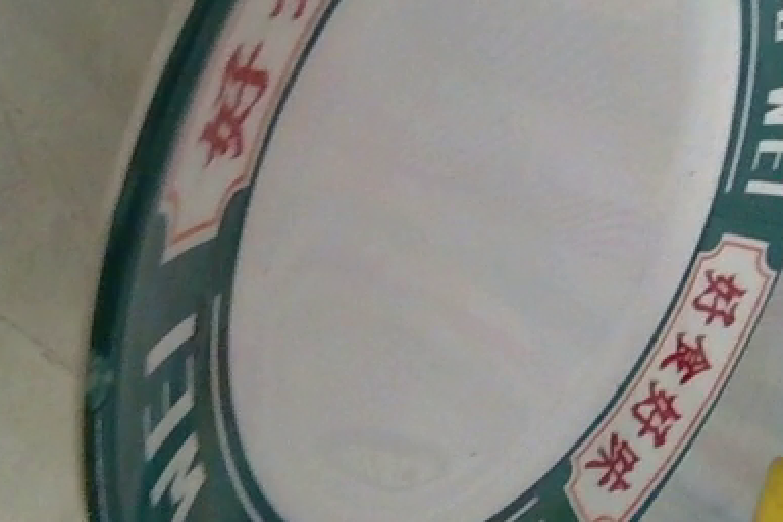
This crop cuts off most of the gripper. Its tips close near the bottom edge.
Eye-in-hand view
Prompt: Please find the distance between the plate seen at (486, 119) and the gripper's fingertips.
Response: About 3.4 inches straight-line.

